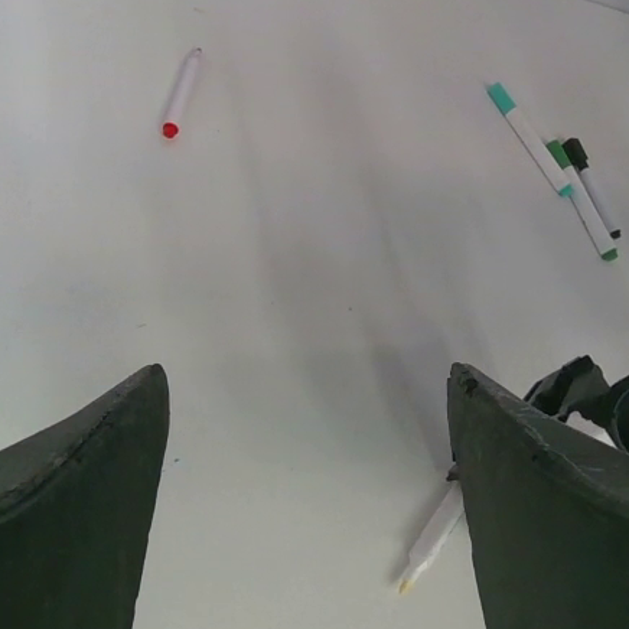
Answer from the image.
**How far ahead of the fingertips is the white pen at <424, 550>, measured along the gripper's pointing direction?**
0.028 metres from the fingertips.

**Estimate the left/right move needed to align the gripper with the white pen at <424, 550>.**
It comes to 0.060 metres right.

